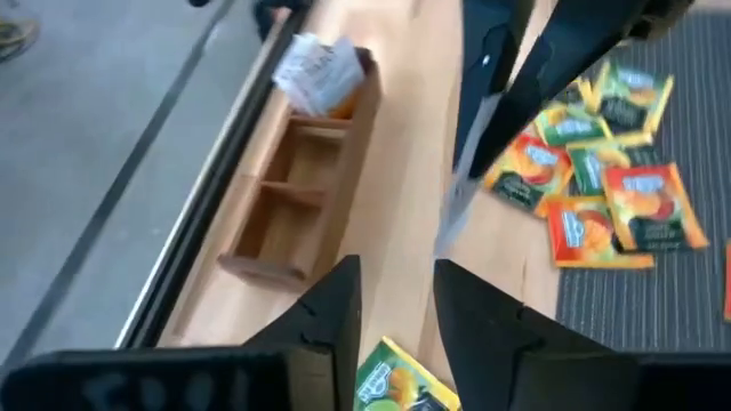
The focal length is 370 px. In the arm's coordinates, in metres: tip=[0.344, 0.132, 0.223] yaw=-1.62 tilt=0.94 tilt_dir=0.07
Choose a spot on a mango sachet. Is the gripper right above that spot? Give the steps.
Mango sachet: at (653, 216)
Going straight down, the gripper lands at: (427, 381)
Offset right in the picture ≈ 0.199 m
Offset up in the picture ≈ 0.118 m
Picture right, in the arm's axes = (cos(yaw), sin(yaw)) = (cos(-1.62), sin(-1.62)) = (-0.049, -0.999)
Picture up, in the arm's axes = (-sin(yaw), cos(yaw)) = (0.999, -0.049)
Move = offset right × picture right + offset up × picture up = 0.199 × (-0.049, -0.999) + 0.118 × (0.999, -0.049) = (0.108, -0.205) m
Target = tip + move = (0.344, 0.132) + (0.108, -0.205) = (0.452, -0.073) m
Length of the move = √(0.108² + (-0.205)²) = 0.232 m
Lined up (within 0.02 m)? 0.232 ≥ 0.02, so no
